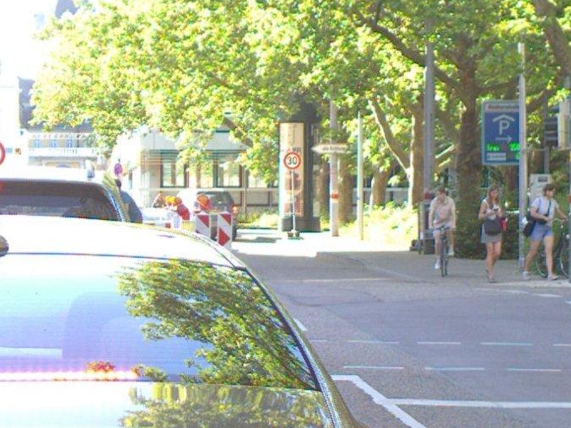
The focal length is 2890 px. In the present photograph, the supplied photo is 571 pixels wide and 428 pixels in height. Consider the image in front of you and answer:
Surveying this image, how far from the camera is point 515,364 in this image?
25.5 m

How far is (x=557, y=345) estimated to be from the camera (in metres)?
28.4

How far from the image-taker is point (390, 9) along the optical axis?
76100 mm

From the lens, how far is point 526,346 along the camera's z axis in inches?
1111
